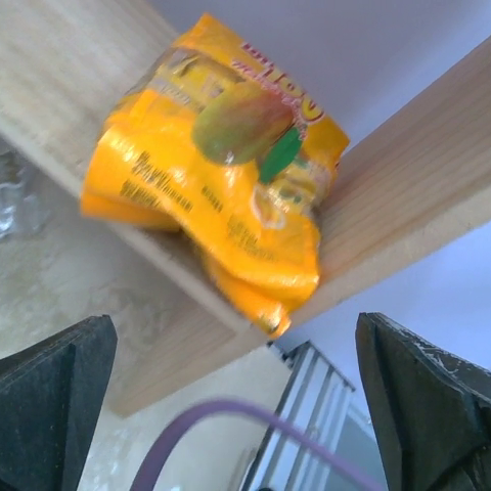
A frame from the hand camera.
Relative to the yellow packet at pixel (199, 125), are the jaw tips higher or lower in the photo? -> lower
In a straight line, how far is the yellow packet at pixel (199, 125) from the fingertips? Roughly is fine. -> 11 cm
